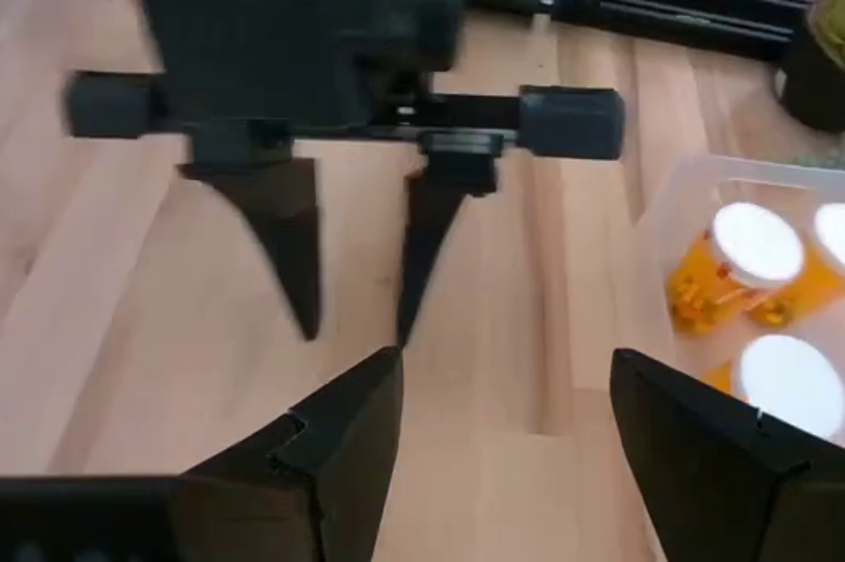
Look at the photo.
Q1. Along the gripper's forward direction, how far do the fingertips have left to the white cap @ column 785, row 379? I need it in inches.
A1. 3.4 in.

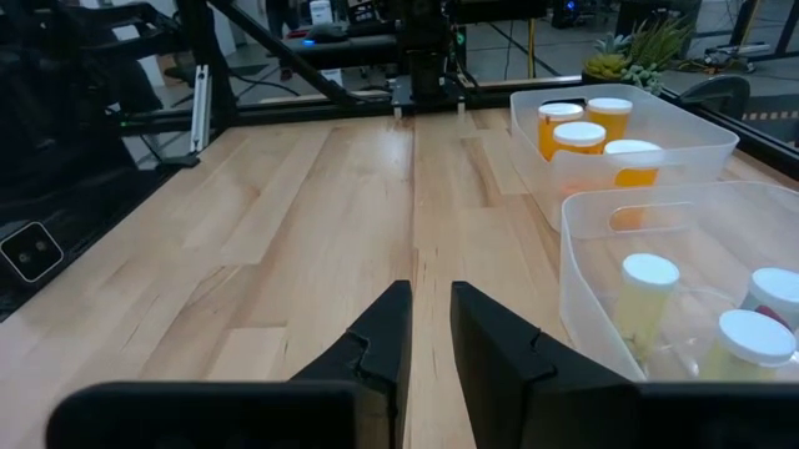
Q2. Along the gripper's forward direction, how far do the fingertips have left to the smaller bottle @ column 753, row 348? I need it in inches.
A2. 1.7 in.

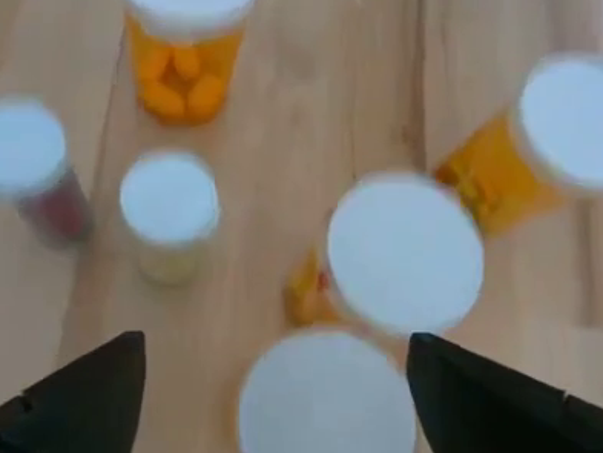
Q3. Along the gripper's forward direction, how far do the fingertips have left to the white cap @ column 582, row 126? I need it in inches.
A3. 2.6 in.

